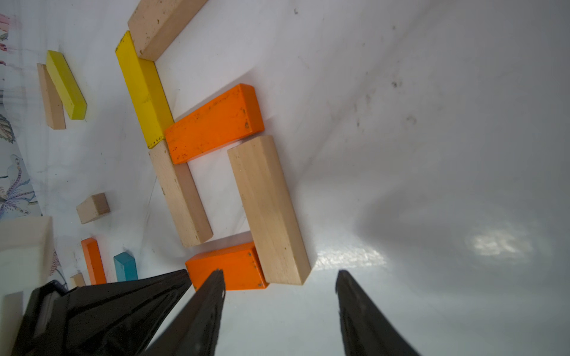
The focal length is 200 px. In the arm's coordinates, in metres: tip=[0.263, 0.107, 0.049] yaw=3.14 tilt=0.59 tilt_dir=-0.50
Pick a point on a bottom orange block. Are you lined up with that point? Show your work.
Bottom orange block: at (90, 245)
Going straight down, the gripper lands at: (311, 243)
Error right in the image ≈ -0.386 m
Error up in the image ≈ -0.113 m
Image right, in the arm's axes = (cos(yaw), sin(yaw)) = (cos(3.14), sin(3.14)) = (-1.000, 0.002)
Image up, in the arm's axes = (-sin(yaw), cos(yaw)) = (-0.002, -1.000)
Move = error right × image right + error up × image up = -0.386 × (-1.000, 0.002) + (-0.113) × (-0.002, -1.000) = (0.386, 0.112) m
Target = tip + move = (0.263, 0.107) + (0.386, 0.112) = (0.649, 0.219) m
Distance to move = √(0.386² + 0.112²) = 0.402 m
Lined up (within 0.02 m)? 0.402 ≥ 0.02, so no
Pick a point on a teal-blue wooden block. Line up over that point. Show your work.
Teal-blue wooden block: at (125, 265)
Going straight down, the gripper lands at: (311, 243)
Error right in the image ≈ -0.253 m
Error up in the image ≈ -0.098 m
Image right, in the arm's axes = (cos(yaw), sin(yaw)) = (cos(3.14), sin(3.14)) = (-1.000, 0.002)
Image up, in the arm's axes = (-sin(yaw), cos(yaw)) = (-0.002, -1.000)
Move = error right × image right + error up × image up = -0.253 × (-1.000, 0.002) + (-0.098) × (-0.002, -1.000) = (0.253, 0.097) m
Target = tip + move = (0.263, 0.107) + (0.253, 0.097) = (0.516, 0.204) m
Distance to move = √(0.253² + 0.097²) = 0.271 m
Lined up before the move (within 0.02 m)? 0.271 ≥ 0.02, so no
